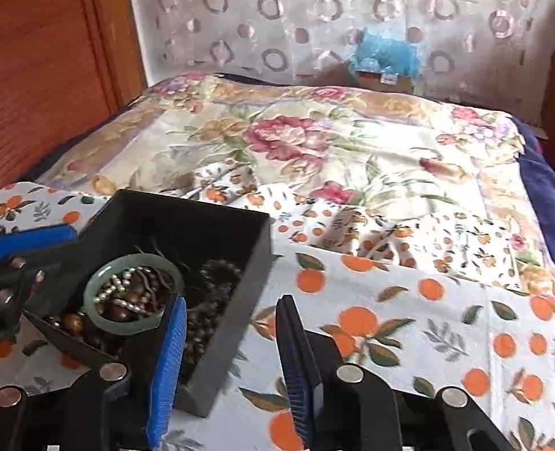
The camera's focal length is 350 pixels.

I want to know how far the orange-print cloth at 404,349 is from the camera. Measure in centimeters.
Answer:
approx. 21.8 centimetres
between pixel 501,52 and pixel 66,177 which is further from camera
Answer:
pixel 501,52
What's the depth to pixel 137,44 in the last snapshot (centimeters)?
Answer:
approx. 195.6 centimetres
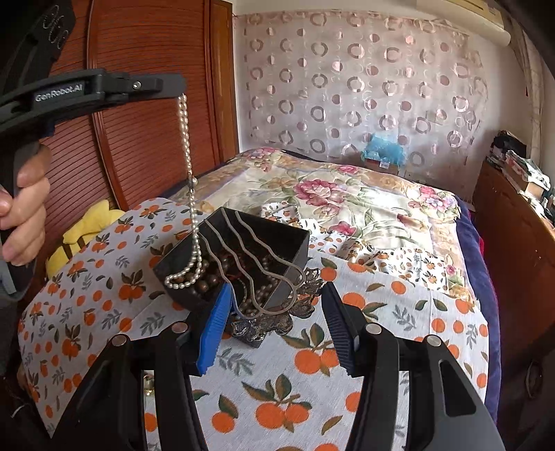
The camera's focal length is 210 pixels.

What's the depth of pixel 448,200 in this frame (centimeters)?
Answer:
approx. 92.1 centimetres
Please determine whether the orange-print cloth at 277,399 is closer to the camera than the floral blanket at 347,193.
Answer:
yes
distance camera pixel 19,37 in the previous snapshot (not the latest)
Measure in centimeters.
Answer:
approx. 71.1 centimetres
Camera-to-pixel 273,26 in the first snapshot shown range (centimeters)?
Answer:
approx. 175.2 centimetres
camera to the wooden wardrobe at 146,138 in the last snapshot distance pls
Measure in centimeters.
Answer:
approx. 79.0 centimetres
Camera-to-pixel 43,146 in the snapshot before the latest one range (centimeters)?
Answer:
approx. 92.6 centimetres
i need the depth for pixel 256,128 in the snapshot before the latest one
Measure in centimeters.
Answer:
approx. 106.8 centimetres
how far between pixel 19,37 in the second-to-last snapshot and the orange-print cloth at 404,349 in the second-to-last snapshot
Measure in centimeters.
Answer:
approx. 115.1 centimetres
